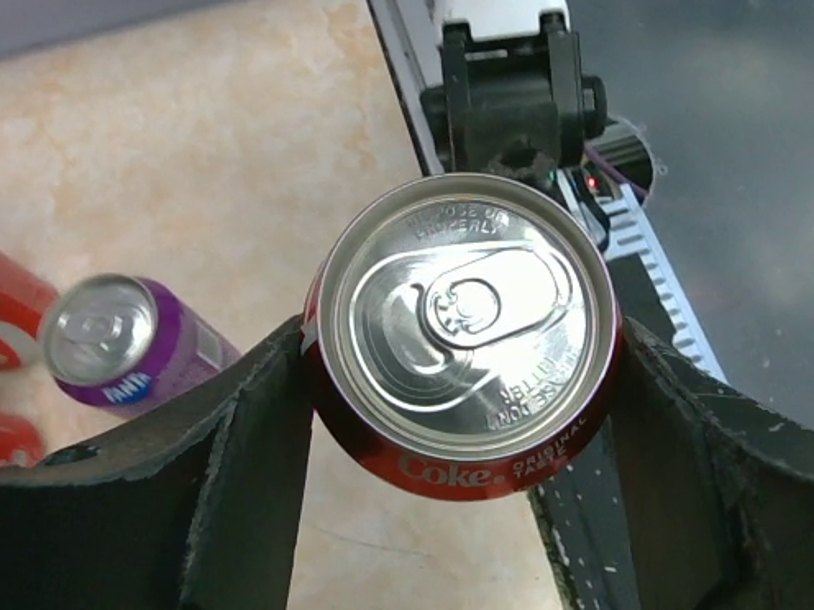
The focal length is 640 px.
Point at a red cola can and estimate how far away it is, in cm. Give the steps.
Location: (463, 327)
Opposite edges: (430, 497), (492, 175)
Apparent size = sqrt((492 - 430)^2 + (497 - 175)^2) = 328 px
Real size: about 6.0 cm
Distance = focal length * real size / apparent size = 640 * 6.0 / 328 = 11.7 cm
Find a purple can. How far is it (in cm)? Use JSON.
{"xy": [123, 346], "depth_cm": 28.9}
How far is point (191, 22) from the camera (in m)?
0.526
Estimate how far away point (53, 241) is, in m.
0.441
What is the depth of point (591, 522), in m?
0.351
